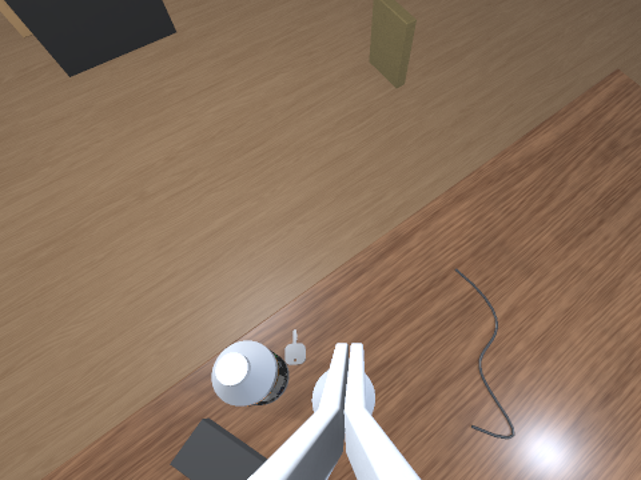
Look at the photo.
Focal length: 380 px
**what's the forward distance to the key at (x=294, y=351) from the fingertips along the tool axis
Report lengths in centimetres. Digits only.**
33

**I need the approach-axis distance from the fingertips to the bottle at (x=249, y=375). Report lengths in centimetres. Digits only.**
20

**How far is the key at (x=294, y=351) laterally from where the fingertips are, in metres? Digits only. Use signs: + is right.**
-0.10

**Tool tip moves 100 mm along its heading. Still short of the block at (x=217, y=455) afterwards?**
Yes.

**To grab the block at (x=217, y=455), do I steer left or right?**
left

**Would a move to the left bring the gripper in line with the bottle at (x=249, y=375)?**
Yes.

